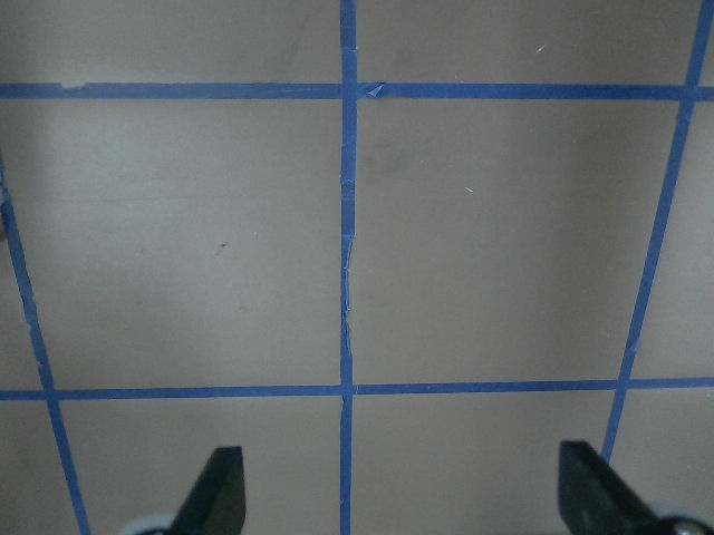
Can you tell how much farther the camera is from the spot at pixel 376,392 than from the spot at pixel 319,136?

That's about 7.7 centimetres.

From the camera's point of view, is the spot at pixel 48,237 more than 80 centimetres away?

no

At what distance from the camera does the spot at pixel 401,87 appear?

Estimated at 34.7 centimetres.

